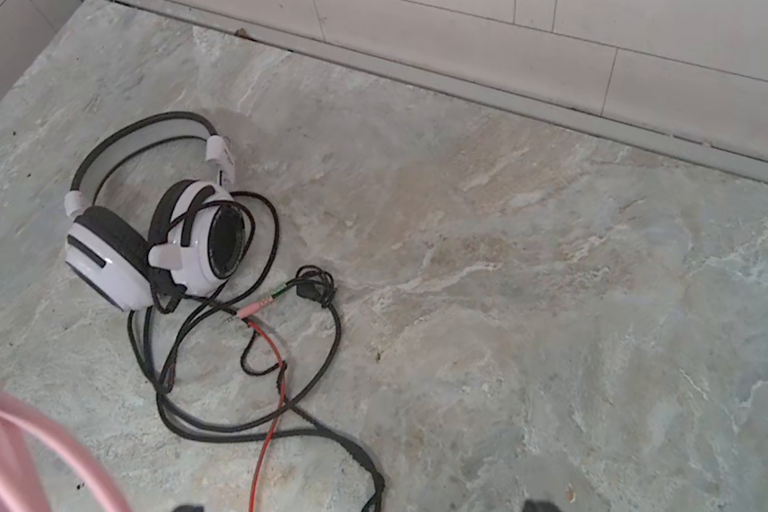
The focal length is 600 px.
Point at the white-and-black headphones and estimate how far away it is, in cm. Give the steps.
Location: (185, 257)
Edge pixels: (69, 228), (230, 195)
Apparent span = sqrt((230 - 69)^2 + (228 - 195)^2) = 164 px
Physical span: about 14.2 cm
Depth = focal length * physical span / apparent span = 600 * 14.2 / 164 = 52.0 cm
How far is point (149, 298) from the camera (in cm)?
54.6
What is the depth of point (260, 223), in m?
0.61
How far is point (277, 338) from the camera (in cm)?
55.0
